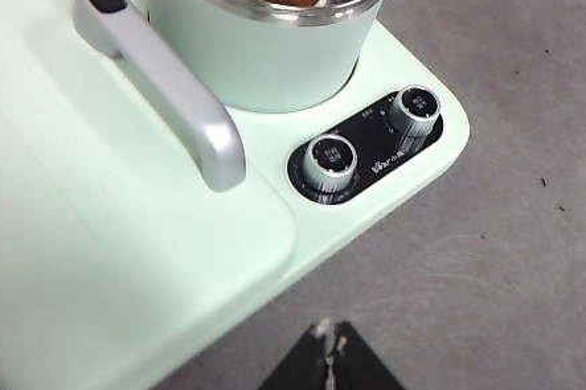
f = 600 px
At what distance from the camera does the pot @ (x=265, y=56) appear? It's 356 millimetres away.
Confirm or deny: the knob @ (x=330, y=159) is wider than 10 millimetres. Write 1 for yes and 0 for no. 1
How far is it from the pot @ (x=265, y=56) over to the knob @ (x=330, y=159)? That's roughly 75 millimetres.
